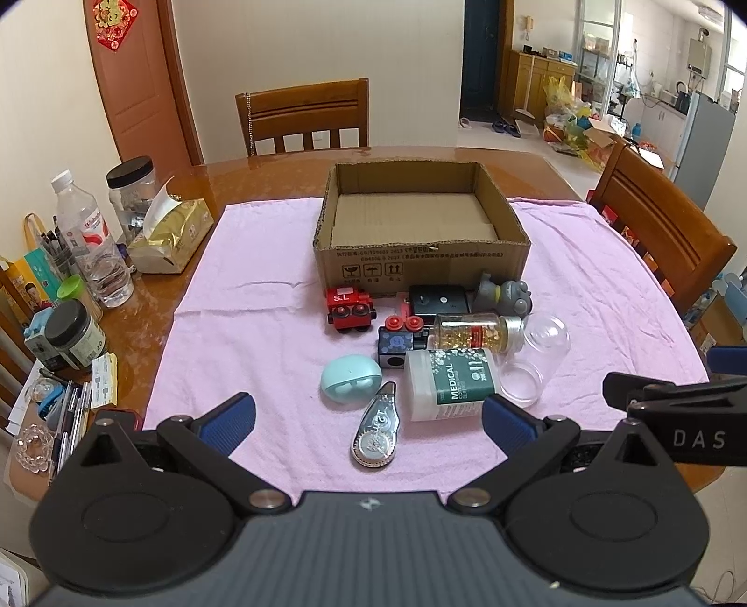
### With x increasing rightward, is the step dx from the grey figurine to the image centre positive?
no

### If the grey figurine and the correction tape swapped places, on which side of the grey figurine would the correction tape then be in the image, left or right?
right

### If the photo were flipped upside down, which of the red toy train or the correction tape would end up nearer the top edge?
the correction tape

